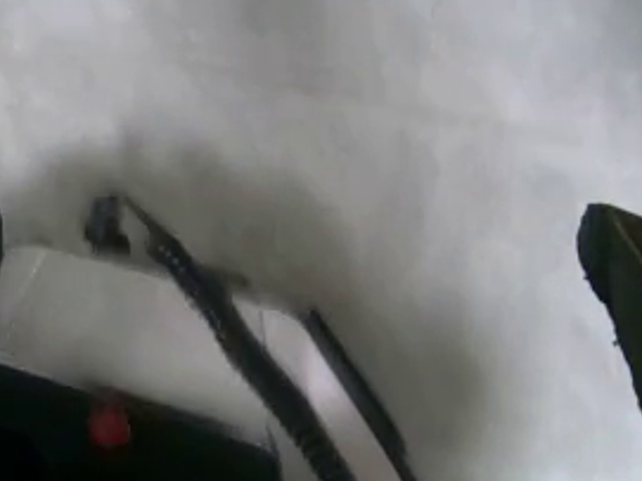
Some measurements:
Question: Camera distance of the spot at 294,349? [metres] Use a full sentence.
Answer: The camera sees the spot at 294,349 at a depth of 0.559 m.

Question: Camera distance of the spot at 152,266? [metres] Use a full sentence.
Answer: The camera sees the spot at 152,266 at a depth of 0.581 m.

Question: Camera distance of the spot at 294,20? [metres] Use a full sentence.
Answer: The camera sees the spot at 294,20 at a depth of 0.859 m.

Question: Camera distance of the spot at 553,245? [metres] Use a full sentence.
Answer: The camera sees the spot at 553,245 at a depth of 0.800 m.

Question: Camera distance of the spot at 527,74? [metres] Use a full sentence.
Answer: The camera sees the spot at 527,74 at a depth of 0.817 m.

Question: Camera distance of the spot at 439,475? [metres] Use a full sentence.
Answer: The camera sees the spot at 439,475 at a depth of 0.803 m.

